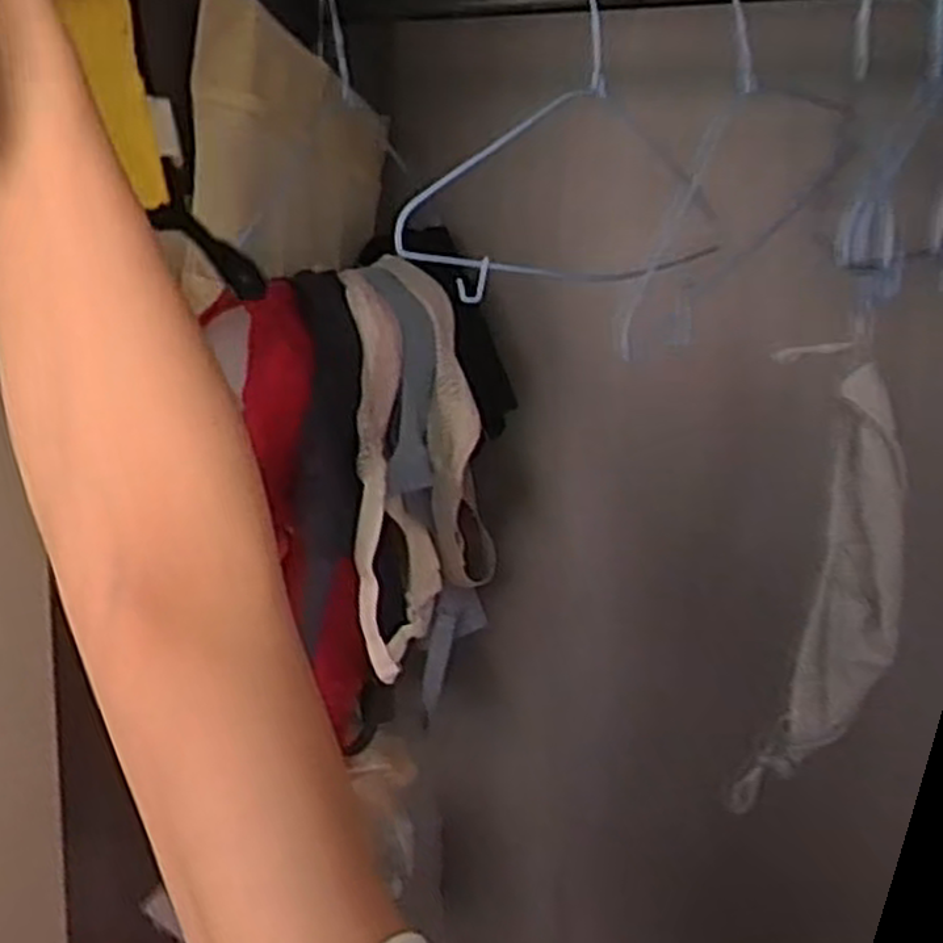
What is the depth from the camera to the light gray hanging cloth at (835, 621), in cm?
56.9
